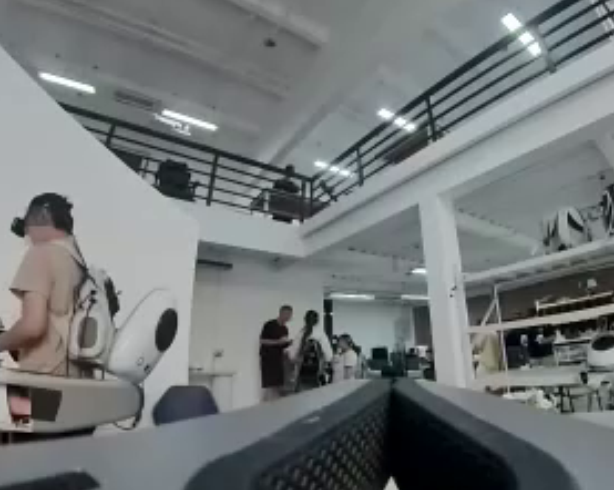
<question>How much extra depth does pixel 355,309 have over pixel 459,111?</question>
<answer>About 10ft.</answer>
<question>Between pixel 369,74 and pixel 256,98, which is nearer the lens?</question>
<answer>Pixel 369,74.</answer>
<question>How far does the camera sit from pixel 528,165?</question>
<answer>About 7ft.</answer>
<question>Work out how far pixel 369,74 is from pixel 459,111.</question>
<answer>About 7ft.</answer>
<question>Roughly how much farther back than pixel 592,187 is pixel 431,12?</question>
<answer>About 2ft.</answer>
